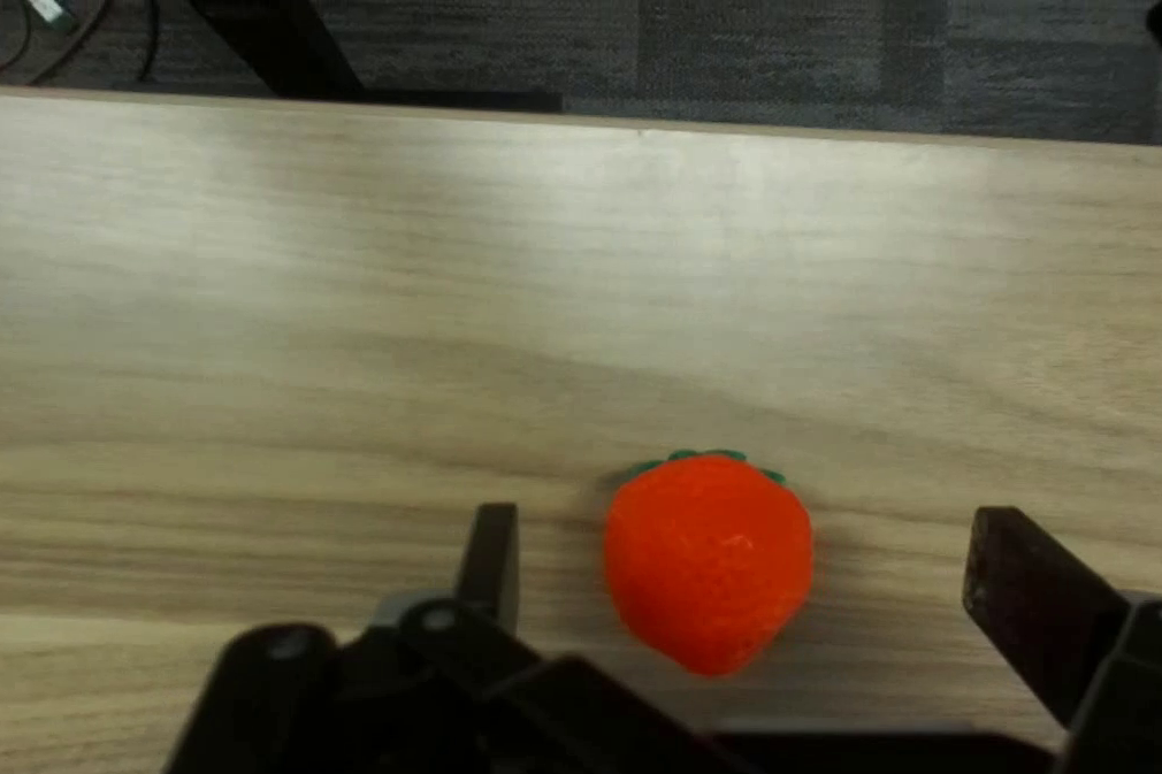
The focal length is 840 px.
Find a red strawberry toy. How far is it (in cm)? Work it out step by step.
Location: (710, 562)
Edges: (707, 451), (707, 675)
Apparent size = 675 − 451 = 224 px
Physical size ≈ 4.6 cm
Depth = focal length × physical size ÷ apparent size = 840 × 4.6 ÷ 224 = 17.2 cm
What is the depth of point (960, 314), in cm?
21.0
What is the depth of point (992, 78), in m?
1.294
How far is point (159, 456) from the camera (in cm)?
20.1
